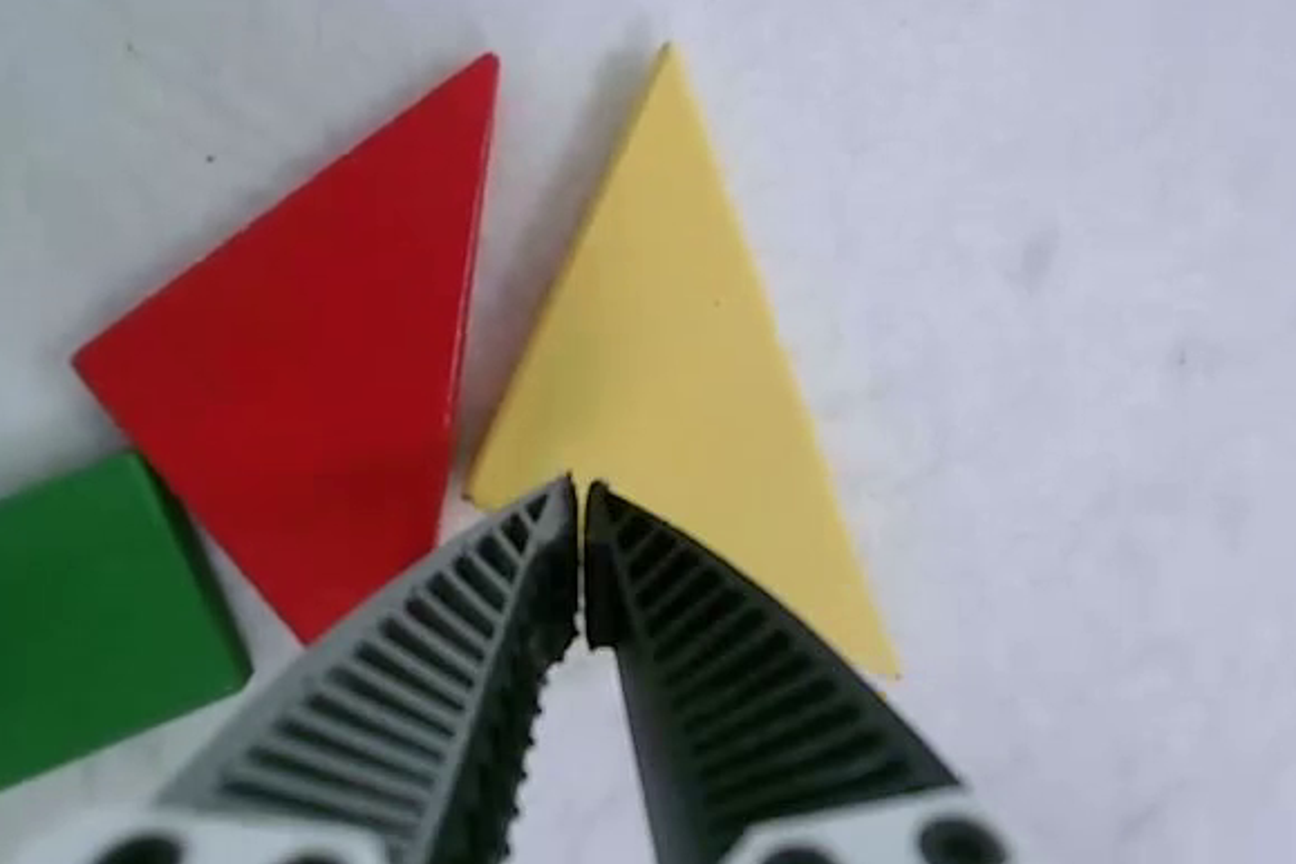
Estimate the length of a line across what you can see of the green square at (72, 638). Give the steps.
Actual span ≈ 3.2 cm
Endpoints: (13, 495), (115, 742)
Span in pixels = √((115 − 13)² + (742 − 495)²) = 267 px
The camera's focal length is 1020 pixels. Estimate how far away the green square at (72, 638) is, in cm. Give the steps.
Depth = focal length × actual span ÷ span in pixels = 1020 × 3.2 ÷ 267 = 12.2 cm
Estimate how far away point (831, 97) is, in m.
0.138
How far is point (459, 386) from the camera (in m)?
0.136
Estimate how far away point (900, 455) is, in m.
0.143
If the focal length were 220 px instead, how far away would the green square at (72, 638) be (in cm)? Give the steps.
Depth = focal length × actual span ÷ span in pixels = 220 × 3.2 ÷ 267 = 2.6 cm
